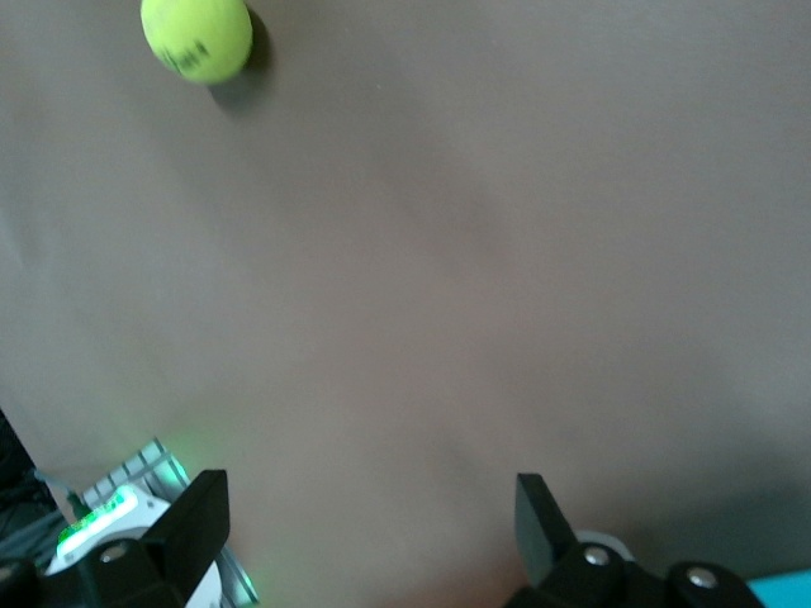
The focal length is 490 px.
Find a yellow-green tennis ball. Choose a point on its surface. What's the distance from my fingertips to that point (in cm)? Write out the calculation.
Where the fingertips would meet: at (376, 484), depth ≈ 16.4 cm
Yellow-green tennis ball: at (200, 38), depth ≈ 28.0 cm
Ahead = object depth − fingertip depth = 28.0 − 16.4 = 11.6 cm
Right of the fingertips ≈ -10.9 cm
Down from the fingertips ≈ -21.4 cm
Total distance = √(ahead² + right² + down²) = √(11.6² + (-10.9)² + (-21.4)²) = 26.7 cm
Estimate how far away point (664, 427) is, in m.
0.276
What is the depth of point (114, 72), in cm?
38.5
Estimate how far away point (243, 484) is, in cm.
44.1
